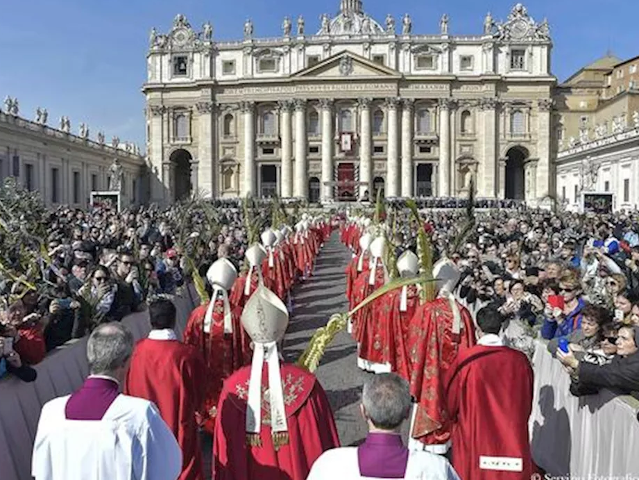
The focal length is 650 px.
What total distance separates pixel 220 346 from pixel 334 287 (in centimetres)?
1131

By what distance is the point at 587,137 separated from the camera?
198ft

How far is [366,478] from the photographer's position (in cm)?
264

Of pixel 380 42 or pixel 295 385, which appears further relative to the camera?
pixel 380 42

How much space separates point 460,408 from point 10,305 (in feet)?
13.0

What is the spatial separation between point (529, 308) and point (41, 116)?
42.9 meters

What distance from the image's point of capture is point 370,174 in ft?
207

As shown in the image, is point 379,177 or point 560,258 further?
point 379,177

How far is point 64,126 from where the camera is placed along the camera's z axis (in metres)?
48.6

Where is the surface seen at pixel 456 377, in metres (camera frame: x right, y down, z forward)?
(1.01, 1.01, 4.81)

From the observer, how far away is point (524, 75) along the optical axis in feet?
206

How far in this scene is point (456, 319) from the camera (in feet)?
19.5

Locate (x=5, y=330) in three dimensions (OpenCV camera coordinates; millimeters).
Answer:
(-2427, 698, 5054)

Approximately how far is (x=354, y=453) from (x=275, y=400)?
124 cm

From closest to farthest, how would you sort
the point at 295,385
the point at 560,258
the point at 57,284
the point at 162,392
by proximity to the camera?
the point at 295,385
the point at 162,392
the point at 57,284
the point at 560,258

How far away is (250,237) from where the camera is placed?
10.2 m

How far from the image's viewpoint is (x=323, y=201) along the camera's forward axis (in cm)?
6038

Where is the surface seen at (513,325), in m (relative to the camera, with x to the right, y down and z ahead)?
(2.40, 1.06, 8.07)

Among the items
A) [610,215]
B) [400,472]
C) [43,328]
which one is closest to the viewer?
[400,472]

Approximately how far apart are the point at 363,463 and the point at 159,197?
6472 centimetres

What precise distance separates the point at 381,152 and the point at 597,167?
2200 cm

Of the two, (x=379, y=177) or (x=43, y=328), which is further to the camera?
(x=379, y=177)

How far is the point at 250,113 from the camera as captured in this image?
210ft
